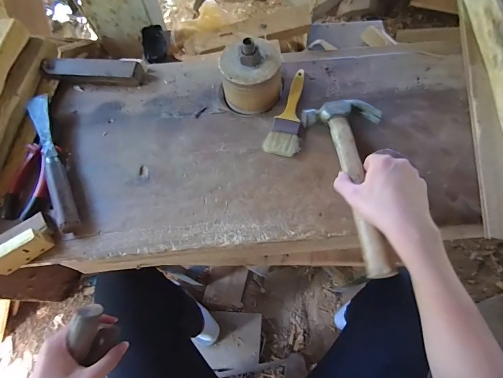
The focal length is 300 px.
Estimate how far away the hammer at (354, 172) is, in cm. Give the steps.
Edges: (324, 103), (396, 274)
Real size across the line of sight ≈ 26.6 cm
Size in the image = sqrt((396 - 324)^2 + (274 - 103)^2) = 186 px
Depth = focal length * real size / size in the image = 300 * 26.6 / 186 = 42.9 cm
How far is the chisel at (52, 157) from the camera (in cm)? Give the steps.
Edges: (36, 96), (70, 232)
Real size across the line of sight ≈ 23.1 cm
Size in the image = sqrt((70 - 36)^2 + (232 - 96)^2) = 140 px
Depth = focal length * real size / size in the image = 300 * 23.1 / 140 = 49.5 cm
